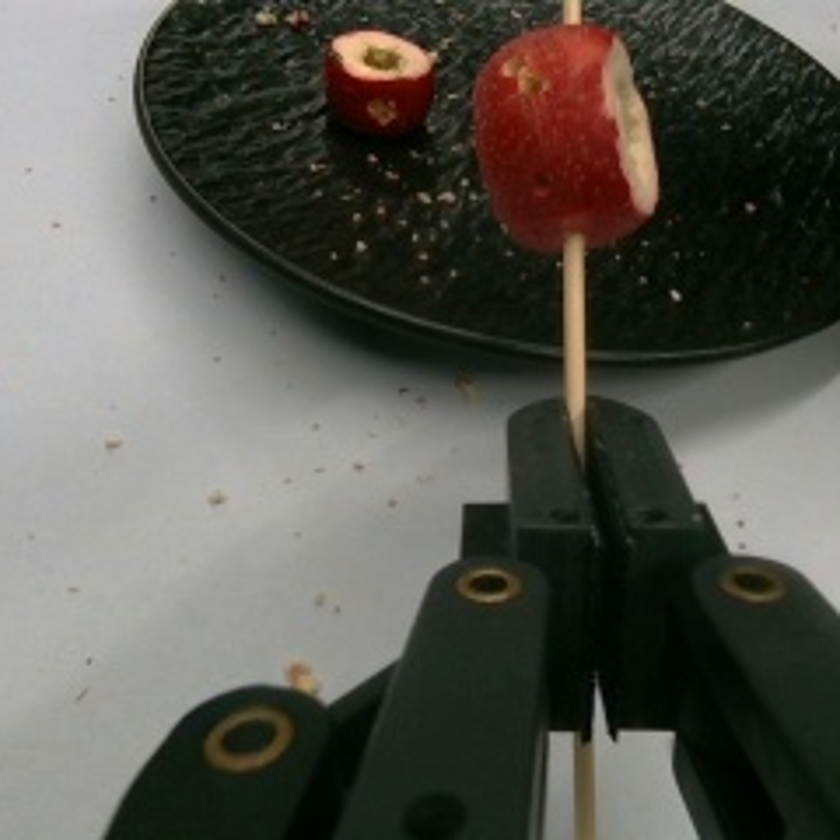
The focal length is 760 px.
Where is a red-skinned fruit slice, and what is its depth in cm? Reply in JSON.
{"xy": [376, 68], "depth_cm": 20.6}
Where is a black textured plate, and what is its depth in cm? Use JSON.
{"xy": [761, 253], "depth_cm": 19.3}
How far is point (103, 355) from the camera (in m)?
0.159
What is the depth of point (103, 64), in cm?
22.5
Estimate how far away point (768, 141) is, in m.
0.232
